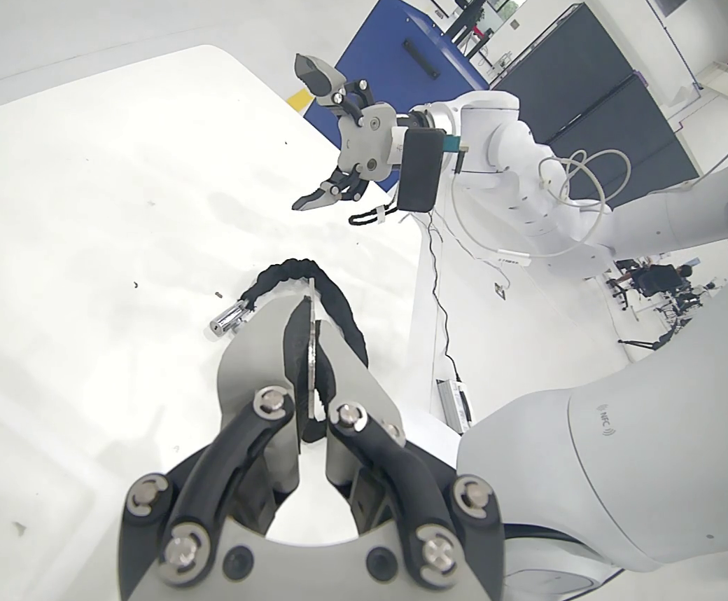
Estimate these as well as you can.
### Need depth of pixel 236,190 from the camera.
48.0 centimetres

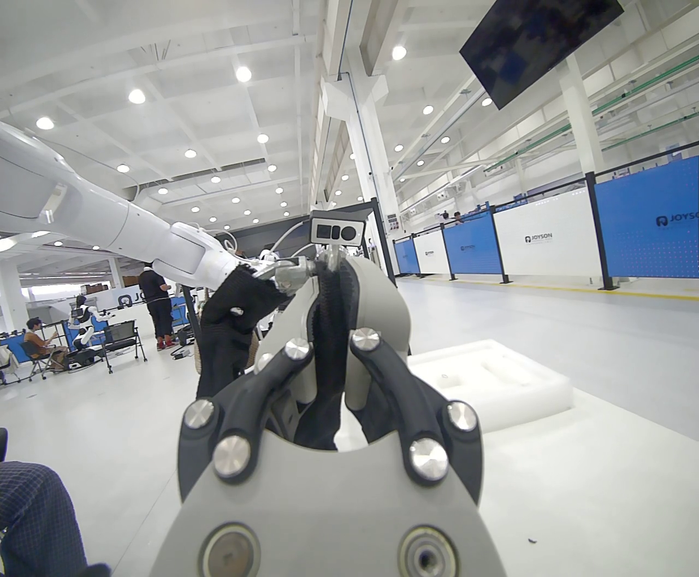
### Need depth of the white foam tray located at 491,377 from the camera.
43.9 centimetres

